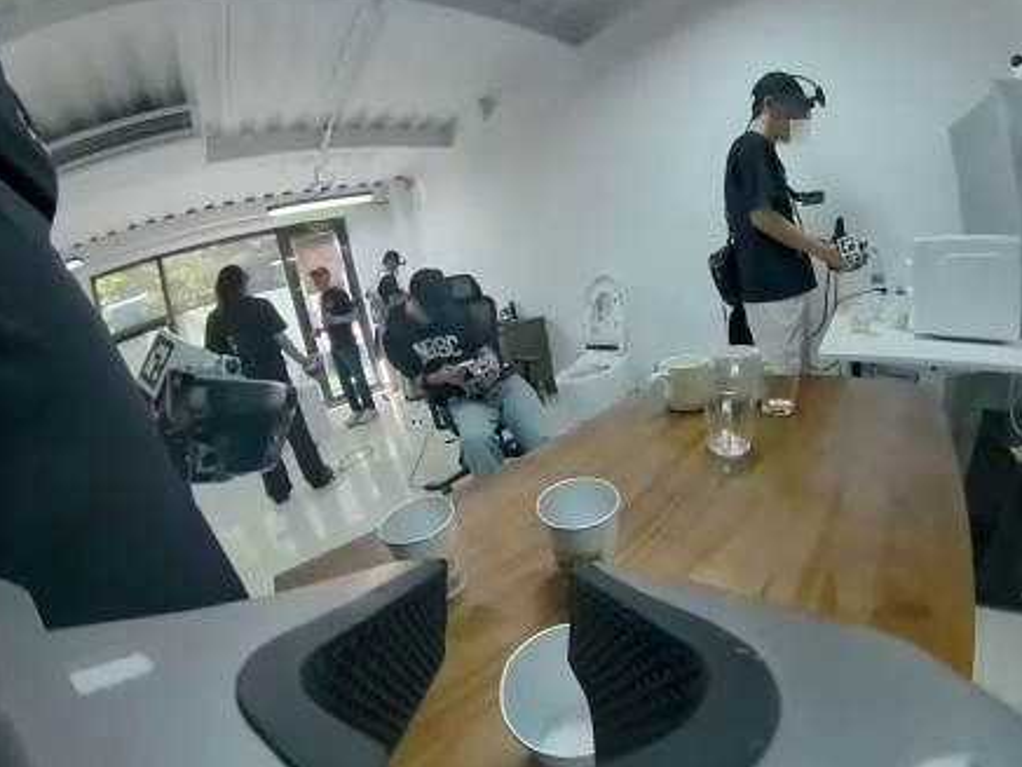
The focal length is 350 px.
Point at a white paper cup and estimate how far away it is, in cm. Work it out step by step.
Position in the image: (577, 510)
Endpoints: (549, 527), (616, 515)
Span in pixels = √((616 − 549)² + (527 − 515)²) = 68 px
Actual span ≈ 6.6 cm
Distance from the camera = focal length × actual span / span in pixels = 350 × 6.6 / 68 = 34.0 cm
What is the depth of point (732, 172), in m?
1.017
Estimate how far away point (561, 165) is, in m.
2.429
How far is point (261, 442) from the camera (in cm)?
30.6
